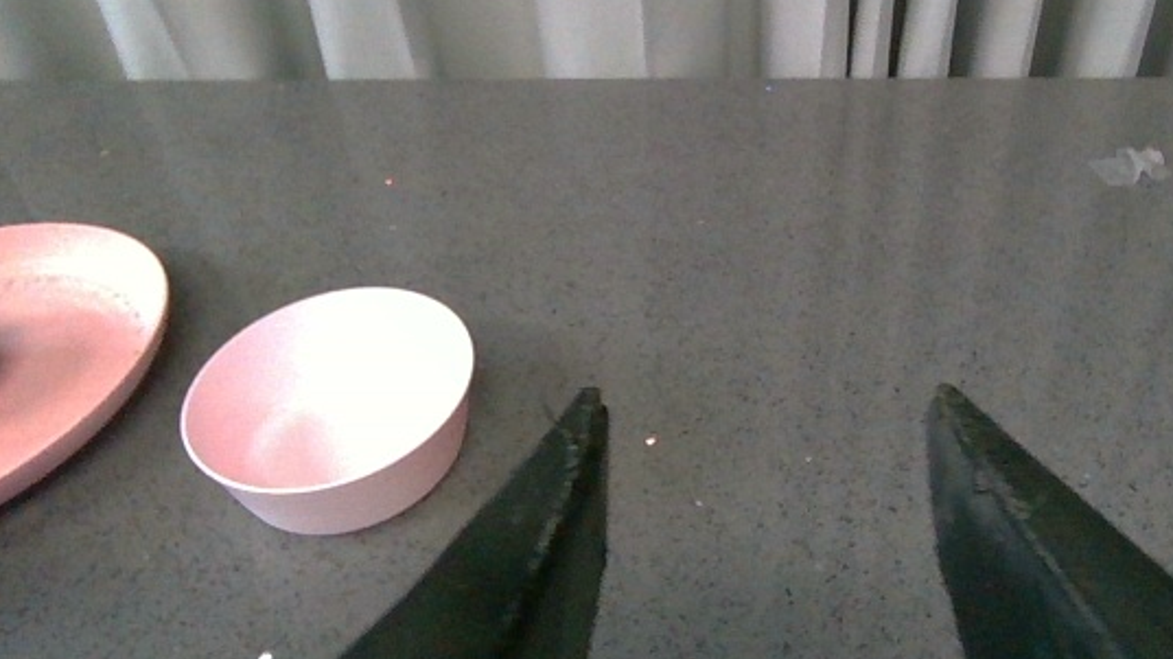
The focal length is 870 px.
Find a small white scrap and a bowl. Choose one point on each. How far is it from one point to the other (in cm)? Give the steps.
Small white scrap: pixel (1121, 169), depth ≈ 60.9 cm
Bowl: pixel (329, 412), depth ≈ 41.5 cm
Gap in the image plane ≈ 49.0 cm
Depth gap = 60.9 - 41.5 = 19.4 cm
Distance = sqrt(gap in the image plane^2 + depth gap^2) = sqrt(49.0^2 + 19.4^2) = 52.7 cm
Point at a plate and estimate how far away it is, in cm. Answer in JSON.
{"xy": [79, 290], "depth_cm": 48.8}
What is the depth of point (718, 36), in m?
0.730
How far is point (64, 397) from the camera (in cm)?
42.1
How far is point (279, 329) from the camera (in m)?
0.409
